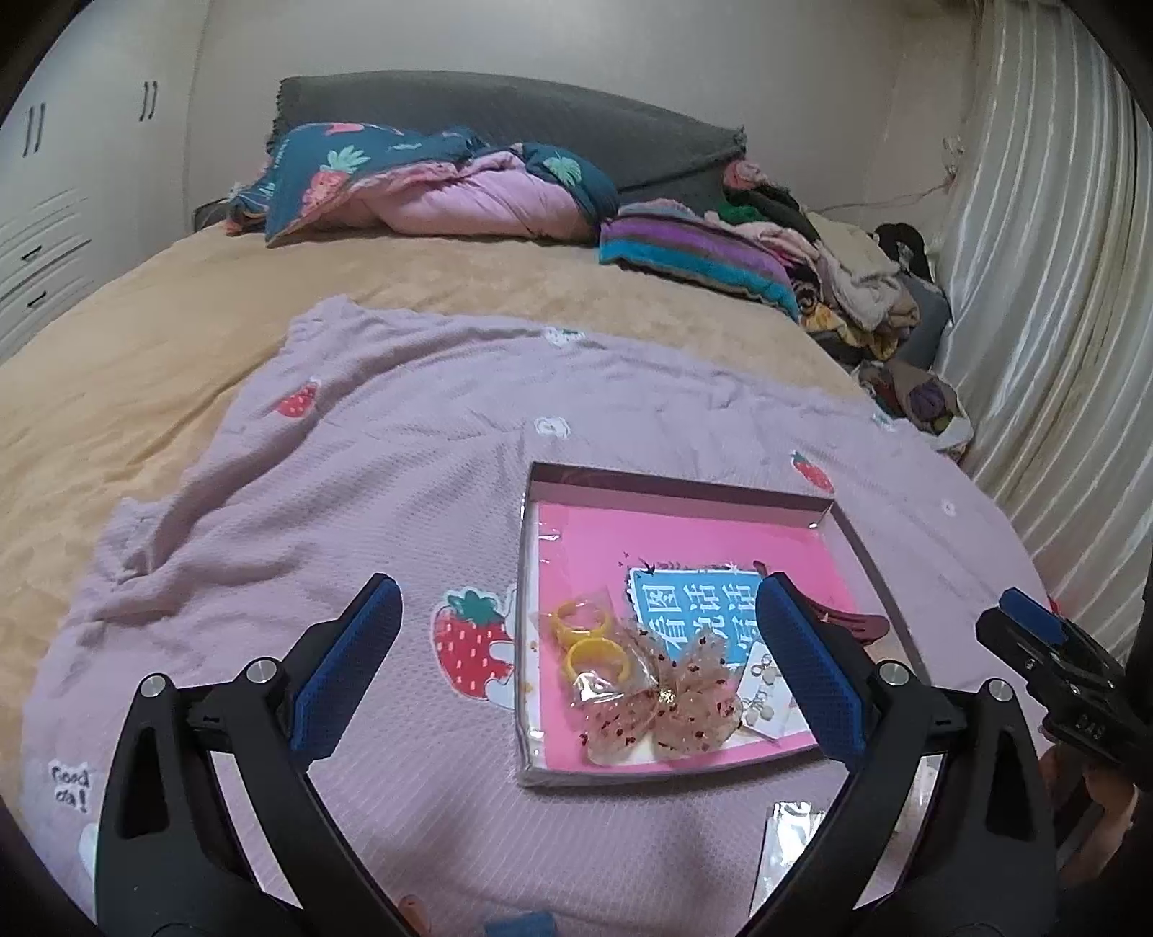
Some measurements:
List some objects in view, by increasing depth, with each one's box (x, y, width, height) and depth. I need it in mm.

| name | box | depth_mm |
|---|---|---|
| clear plastic packet | [538, 590, 120, 116] | 229 |
| yellow hair tie | [562, 638, 69, 48] | 231 |
| blue card | [629, 568, 131, 99] | 298 |
| shallow pink box | [515, 463, 410, 323] | 343 |
| pink blanket | [22, 298, 1023, 639] | 351 |
| teal strawberry pillow | [229, 123, 264, 118] | 795 |
| striped pillow | [600, 200, 200, 121] | 1045 |
| clothes pile | [600, 159, 338, 210] | 1422 |

